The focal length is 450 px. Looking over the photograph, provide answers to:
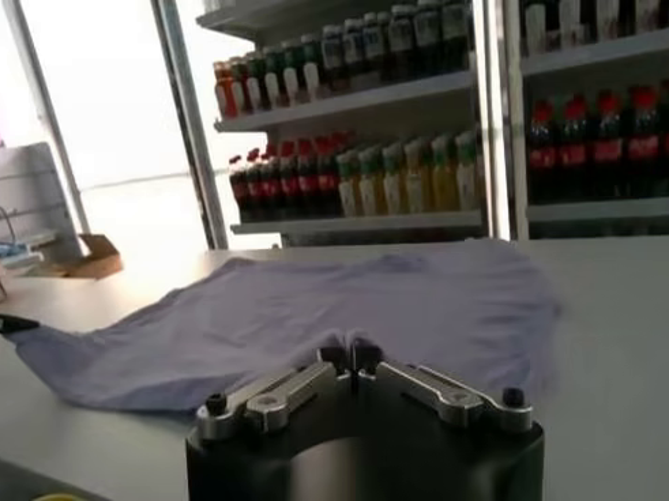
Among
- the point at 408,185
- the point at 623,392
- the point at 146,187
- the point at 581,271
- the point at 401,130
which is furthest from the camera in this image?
the point at 146,187

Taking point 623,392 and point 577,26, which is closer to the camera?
point 623,392

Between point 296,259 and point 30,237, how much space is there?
2.993 meters

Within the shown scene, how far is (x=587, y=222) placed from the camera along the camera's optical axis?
1247 mm

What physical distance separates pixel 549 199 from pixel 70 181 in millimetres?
3055

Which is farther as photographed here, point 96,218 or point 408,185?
point 96,218

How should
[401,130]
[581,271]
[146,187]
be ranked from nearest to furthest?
1. [581,271]
2. [401,130]
3. [146,187]

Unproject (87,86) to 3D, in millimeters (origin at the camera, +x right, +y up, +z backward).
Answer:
(-1494, 993, -2741)

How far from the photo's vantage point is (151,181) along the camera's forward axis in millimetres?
2721

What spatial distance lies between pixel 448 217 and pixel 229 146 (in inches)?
56.21

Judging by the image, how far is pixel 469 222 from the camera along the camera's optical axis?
1.221 m

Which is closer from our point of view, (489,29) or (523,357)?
(523,357)

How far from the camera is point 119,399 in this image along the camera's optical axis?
446 millimetres

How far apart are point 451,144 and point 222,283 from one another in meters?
0.780

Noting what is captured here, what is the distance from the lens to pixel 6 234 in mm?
2964

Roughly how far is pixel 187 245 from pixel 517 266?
7.956ft

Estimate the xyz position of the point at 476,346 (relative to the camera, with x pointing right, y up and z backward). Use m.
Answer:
(0.135, -0.092, -0.429)

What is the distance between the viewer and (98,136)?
2.825 m

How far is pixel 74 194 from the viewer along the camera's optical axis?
3086 millimetres

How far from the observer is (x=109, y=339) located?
589 mm

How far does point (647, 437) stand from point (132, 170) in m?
2.932

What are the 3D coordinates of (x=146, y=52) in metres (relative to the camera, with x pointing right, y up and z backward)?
(-1.019, 1.073, -2.455)

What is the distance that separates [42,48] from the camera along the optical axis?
282.9 cm
